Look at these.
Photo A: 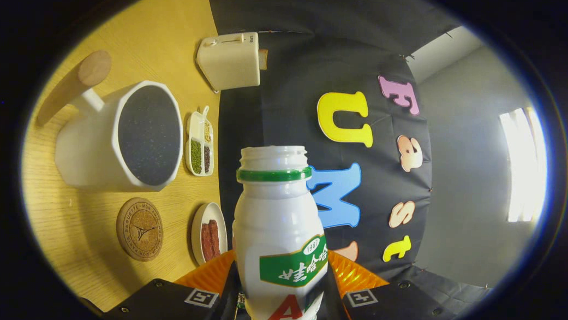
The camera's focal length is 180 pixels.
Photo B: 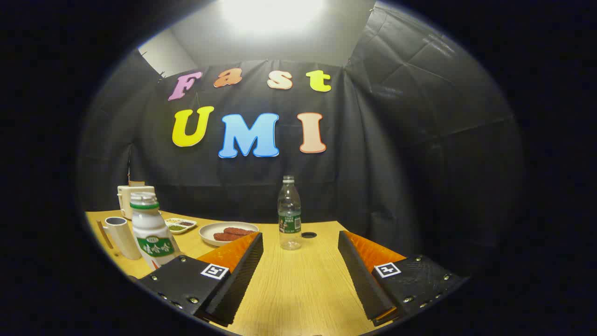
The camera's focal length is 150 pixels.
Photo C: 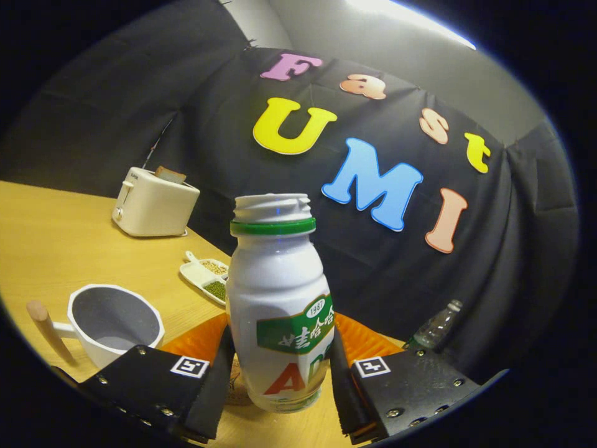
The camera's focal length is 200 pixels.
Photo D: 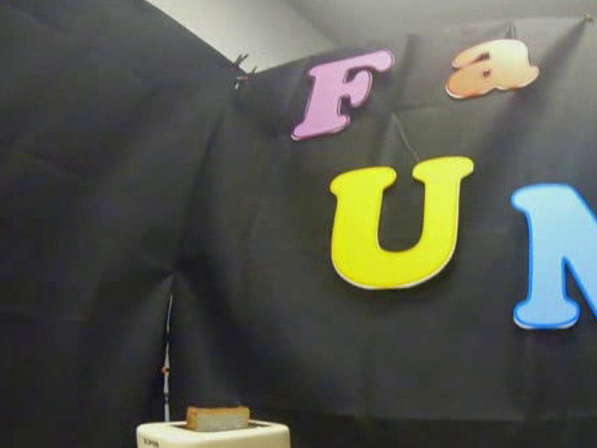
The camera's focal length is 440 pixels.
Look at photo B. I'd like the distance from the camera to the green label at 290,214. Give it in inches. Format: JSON {"estimate_in": 14.6}
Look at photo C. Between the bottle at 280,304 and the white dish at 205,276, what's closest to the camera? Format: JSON {"estimate": "bottle"}
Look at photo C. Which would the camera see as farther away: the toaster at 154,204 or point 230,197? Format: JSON {"estimate": "point 230,197"}
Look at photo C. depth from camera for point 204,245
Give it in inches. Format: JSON {"estimate_in": 21.3}
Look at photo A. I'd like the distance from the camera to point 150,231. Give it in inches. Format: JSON {"estimate_in": 6.4}
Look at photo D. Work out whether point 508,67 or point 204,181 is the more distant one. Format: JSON {"estimate": "point 204,181"}
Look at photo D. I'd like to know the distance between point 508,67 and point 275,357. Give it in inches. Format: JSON {"estimate_in": 30.6}
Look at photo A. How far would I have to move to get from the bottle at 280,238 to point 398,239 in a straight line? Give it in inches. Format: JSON {"estimate_in": 37.1}
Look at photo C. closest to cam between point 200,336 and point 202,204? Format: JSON {"estimate": "point 200,336"}
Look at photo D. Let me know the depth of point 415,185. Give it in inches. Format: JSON {"estimate_in": 29.6}
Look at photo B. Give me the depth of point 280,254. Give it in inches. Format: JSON {"estimate_in": 12.6}
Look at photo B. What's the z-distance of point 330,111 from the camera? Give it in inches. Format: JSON {"estimate_in": 30.8}
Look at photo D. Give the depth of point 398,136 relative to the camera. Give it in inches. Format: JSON {"estimate_in": 32.5}
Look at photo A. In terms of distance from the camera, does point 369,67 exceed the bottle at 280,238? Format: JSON {"estimate": true}
